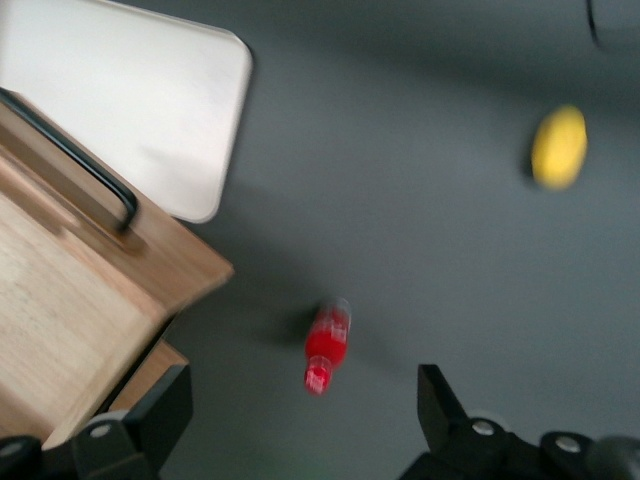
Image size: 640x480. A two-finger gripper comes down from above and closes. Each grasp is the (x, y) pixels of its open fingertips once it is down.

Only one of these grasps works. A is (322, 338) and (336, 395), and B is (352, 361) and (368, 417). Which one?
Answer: A

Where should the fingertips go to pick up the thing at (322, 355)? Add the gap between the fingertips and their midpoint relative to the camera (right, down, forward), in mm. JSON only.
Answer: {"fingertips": [[289, 364], [348, 361]], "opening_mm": 68, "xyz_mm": [-6, 138, 434]}

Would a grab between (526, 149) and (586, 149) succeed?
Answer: Yes

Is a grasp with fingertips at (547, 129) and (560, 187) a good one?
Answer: No

